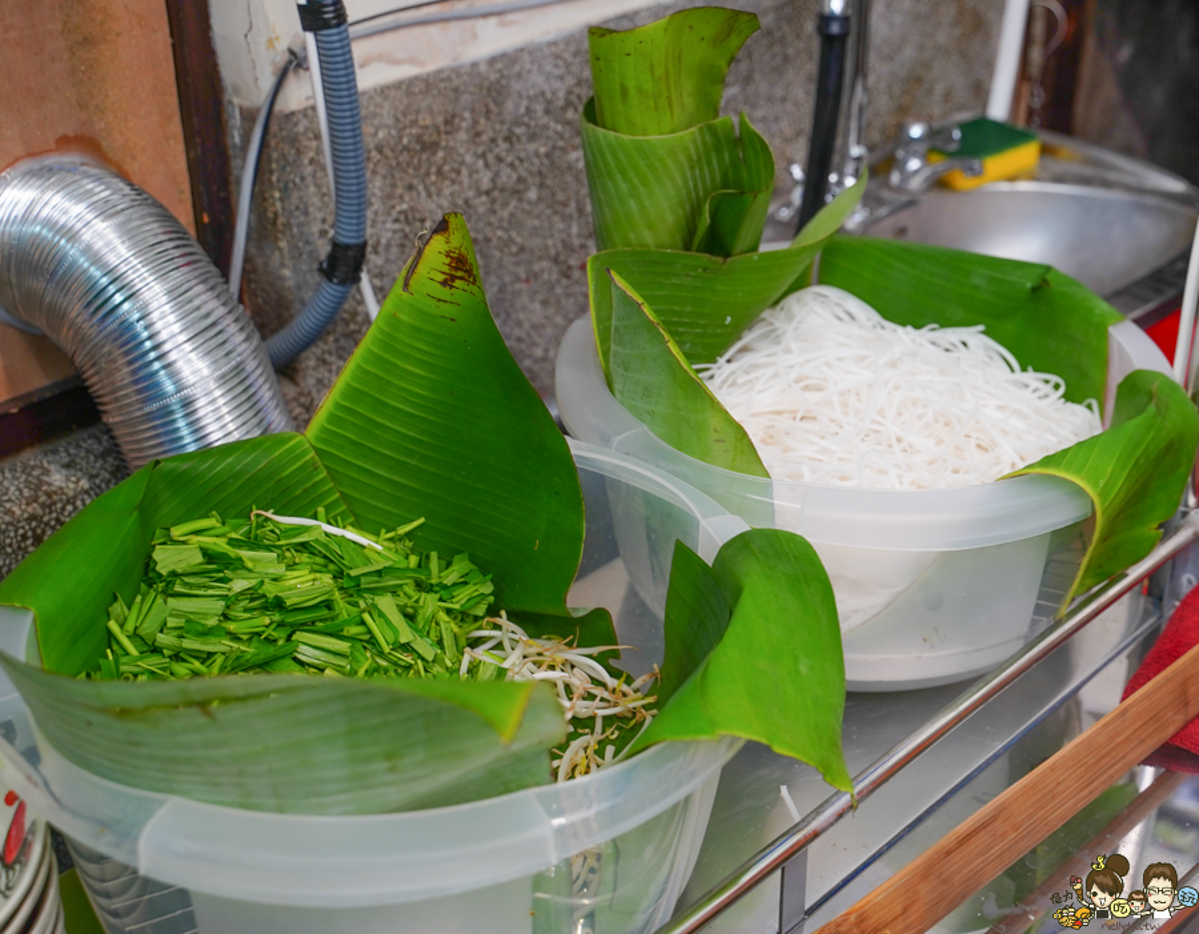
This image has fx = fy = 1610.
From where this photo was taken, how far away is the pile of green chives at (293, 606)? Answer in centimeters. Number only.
83.8

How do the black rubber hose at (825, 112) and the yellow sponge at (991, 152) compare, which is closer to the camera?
black rubber hose

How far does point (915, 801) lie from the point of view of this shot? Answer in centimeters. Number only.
94.6

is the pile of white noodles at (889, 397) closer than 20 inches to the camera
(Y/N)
N

